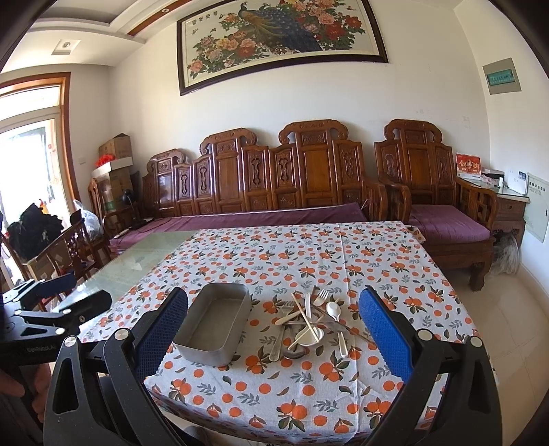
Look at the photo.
Looking at this photo, is the spot at column 188, row 136 or the spot at column 259, row 80 farther from where the picture was taken? spot at column 188, row 136
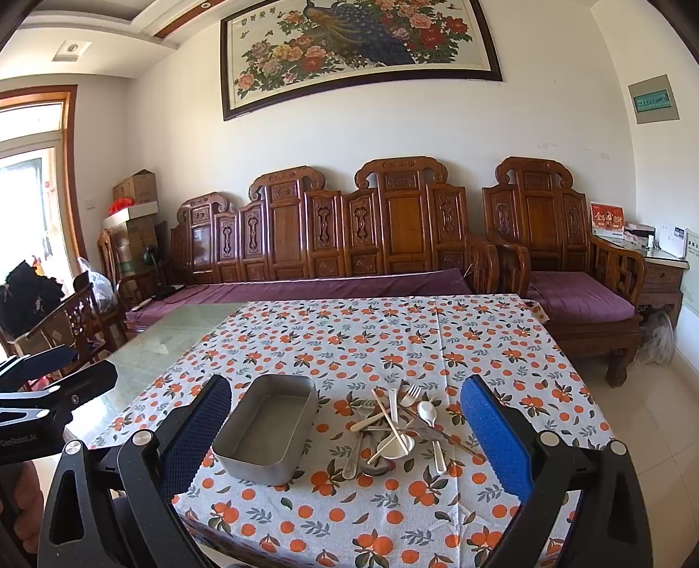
Looking at this photo, is the spot at column 372, row 81 or the spot at column 500, row 491 farther from where the picture was taken? spot at column 372, row 81
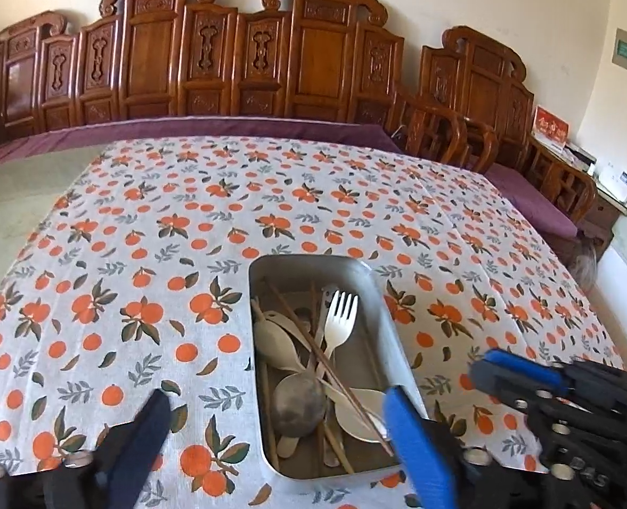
Looking at this photo, is the spot at column 383, row 196 or the spot at column 178, row 404 farther from where the picture was taken? spot at column 383, row 196
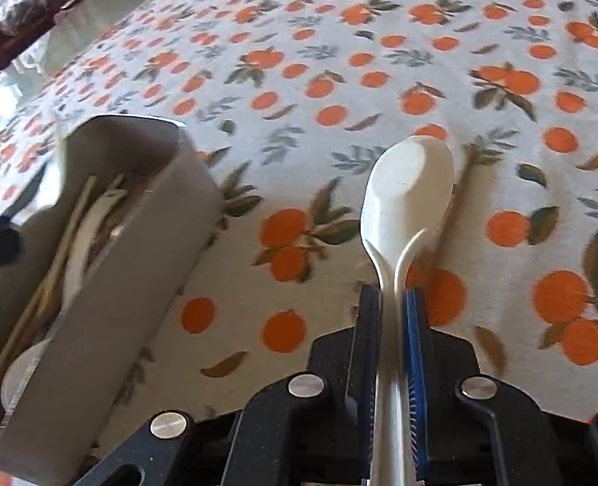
Looking at this photo, is the spot at column 143, row 395 or the spot at column 480, row 334 farther from where the picture was taken? spot at column 143, row 395
